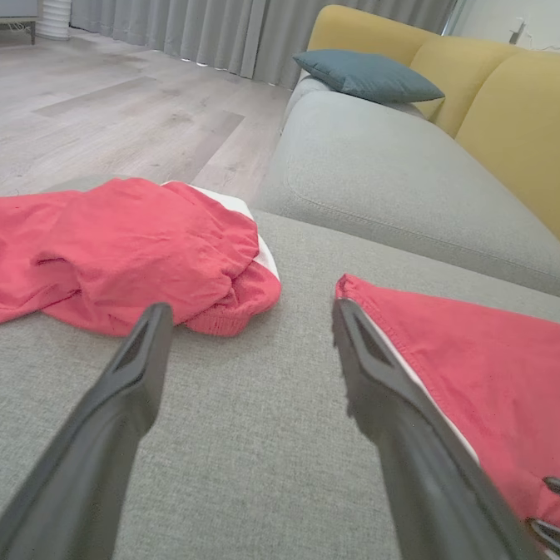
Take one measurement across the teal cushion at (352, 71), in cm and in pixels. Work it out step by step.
Actual size ≈ 63.6 cm
Edge pixels: (296, 55), (441, 97)
Size in pixels = √((441 - 296)² + (97 - 55)²) = 151 px
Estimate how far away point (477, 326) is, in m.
0.301
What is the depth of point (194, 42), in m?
3.393
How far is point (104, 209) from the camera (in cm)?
26.2
